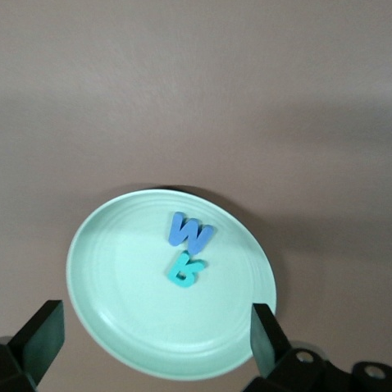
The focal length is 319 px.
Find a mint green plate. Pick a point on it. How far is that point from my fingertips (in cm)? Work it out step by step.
Where the fingertips would meet: at (158, 319), depth ≈ 16.4 cm
Mint green plate: at (118, 309), depth ≈ 33.5 cm
Ahead = object depth - fingertip depth = 33.5 - 16.4 = 17.1 cm
Right of the fingertips ≈ -5.3 cm
Down from the fingertips ≈ 5.5 cm
Straight-line distance = √(ahead² + right² + down²) = √(17.1² + (-5.3)² + 5.5²) = 18.7 cm
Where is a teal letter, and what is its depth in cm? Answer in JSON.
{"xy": [184, 271], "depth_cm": 30.1}
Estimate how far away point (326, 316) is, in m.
0.295
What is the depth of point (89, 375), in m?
0.382
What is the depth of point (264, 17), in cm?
23.9
